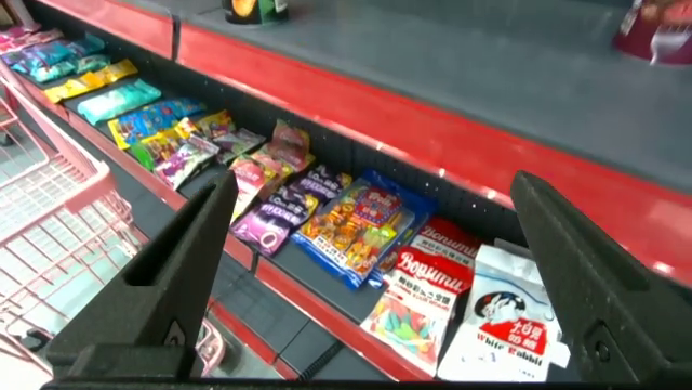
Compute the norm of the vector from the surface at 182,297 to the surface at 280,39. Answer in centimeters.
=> 27.4 cm
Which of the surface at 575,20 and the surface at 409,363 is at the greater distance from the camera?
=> the surface at 409,363
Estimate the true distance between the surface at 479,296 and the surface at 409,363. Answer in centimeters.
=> 14.2 cm
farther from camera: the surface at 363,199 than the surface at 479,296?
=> yes
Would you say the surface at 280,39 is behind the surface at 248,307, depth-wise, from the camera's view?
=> no
